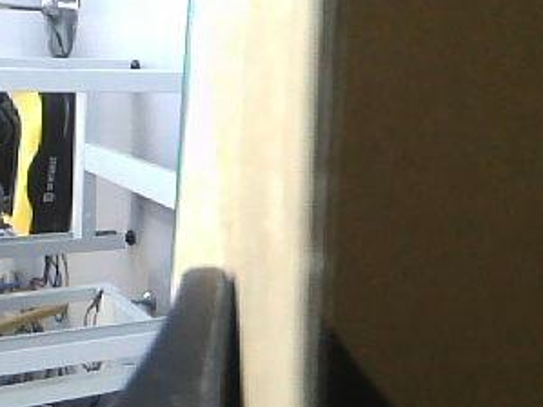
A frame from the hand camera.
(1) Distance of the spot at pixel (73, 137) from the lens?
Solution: From the lens, the spot at pixel (73, 137) is about 1864 mm away.
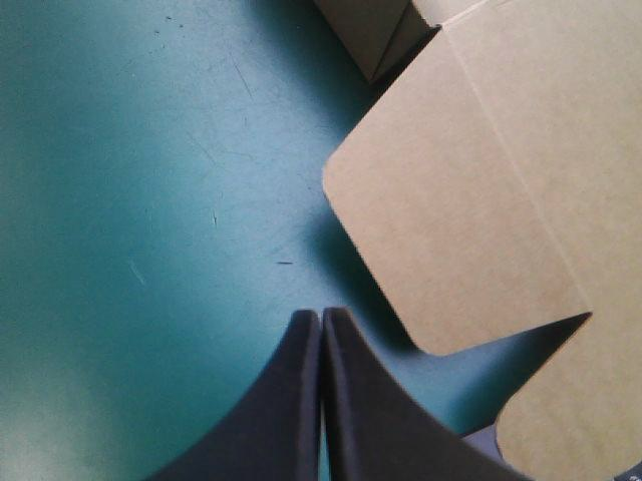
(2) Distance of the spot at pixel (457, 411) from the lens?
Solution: From the lens, the spot at pixel (457, 411) is about 305 mm away.
